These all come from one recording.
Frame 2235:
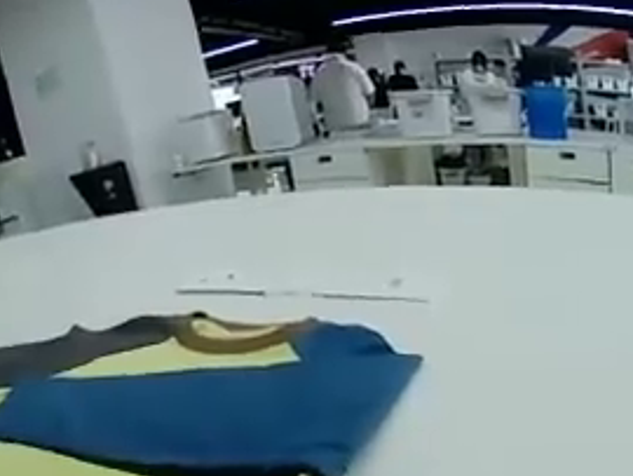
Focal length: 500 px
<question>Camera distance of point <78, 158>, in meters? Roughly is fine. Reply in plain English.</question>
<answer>Approximately 2.9 m.</answer>
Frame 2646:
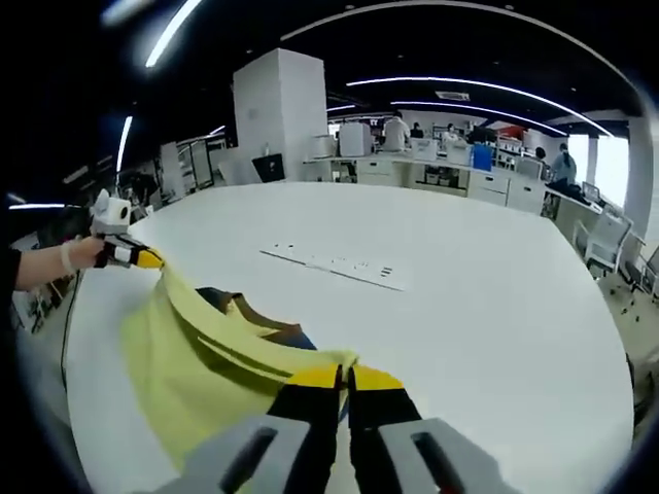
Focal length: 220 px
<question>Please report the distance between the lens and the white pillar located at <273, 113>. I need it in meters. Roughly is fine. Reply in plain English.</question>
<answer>Somewhere near 2.2 m.</answer>
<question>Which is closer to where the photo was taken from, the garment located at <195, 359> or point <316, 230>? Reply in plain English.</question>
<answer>Should be the garment located at <195, 359>.</answer>
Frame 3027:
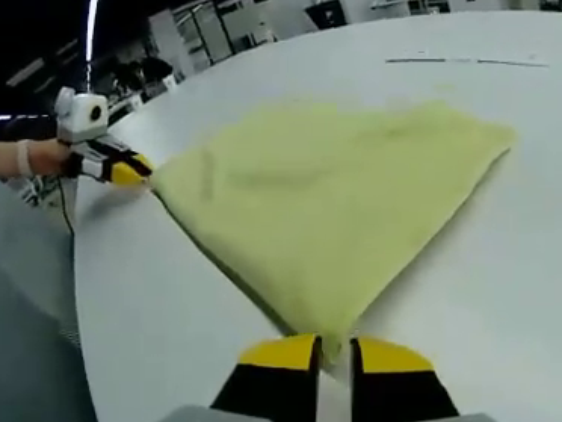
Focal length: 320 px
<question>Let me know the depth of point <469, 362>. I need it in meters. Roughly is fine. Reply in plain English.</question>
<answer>The camera is 0.1 m from point <469, 362>.</answer>
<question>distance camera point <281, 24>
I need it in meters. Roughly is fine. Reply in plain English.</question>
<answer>3.1 m from the camera.</answer>
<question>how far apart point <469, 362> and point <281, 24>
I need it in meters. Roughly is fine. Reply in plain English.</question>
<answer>Just about 3.7 m.</answer>
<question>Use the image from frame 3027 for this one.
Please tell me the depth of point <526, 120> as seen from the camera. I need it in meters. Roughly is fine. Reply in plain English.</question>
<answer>Somewhere near 0.2 m.</answer>
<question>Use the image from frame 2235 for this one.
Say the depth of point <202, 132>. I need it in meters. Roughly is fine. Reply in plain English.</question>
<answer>The camera is 2.7 m from point <202, 132>.</answer>
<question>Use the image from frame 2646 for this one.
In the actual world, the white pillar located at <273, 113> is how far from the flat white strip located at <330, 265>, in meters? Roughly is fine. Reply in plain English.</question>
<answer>About 2.8 m.</answer>
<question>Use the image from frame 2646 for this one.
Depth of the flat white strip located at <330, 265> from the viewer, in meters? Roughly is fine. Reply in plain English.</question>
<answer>The depth is 0.4 m.</answer>
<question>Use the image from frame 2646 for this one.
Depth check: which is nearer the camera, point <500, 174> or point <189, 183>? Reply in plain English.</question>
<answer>The closer one is point <500, 174>.</answer>
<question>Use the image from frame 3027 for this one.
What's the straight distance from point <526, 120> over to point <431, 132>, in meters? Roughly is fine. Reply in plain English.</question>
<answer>Roughly 0.1 m in a straight line.</answer>
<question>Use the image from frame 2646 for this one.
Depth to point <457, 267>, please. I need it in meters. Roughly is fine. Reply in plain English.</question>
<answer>Somewhere near 0.3 m.</answer>
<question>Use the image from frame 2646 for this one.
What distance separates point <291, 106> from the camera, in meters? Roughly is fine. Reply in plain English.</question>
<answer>2.2 m or so.</answer>
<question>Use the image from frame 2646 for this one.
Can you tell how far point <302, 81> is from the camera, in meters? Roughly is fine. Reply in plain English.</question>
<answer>Somewhere near 2.2 m.</answer>
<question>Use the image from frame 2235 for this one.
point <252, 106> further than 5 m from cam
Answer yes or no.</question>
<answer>No</answer>
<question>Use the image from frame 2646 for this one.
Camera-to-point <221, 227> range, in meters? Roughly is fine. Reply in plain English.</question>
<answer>About 0.6 m.</answer>
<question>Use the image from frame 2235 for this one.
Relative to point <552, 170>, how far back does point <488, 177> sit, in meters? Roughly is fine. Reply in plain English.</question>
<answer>By about 2.7 m.</answer>
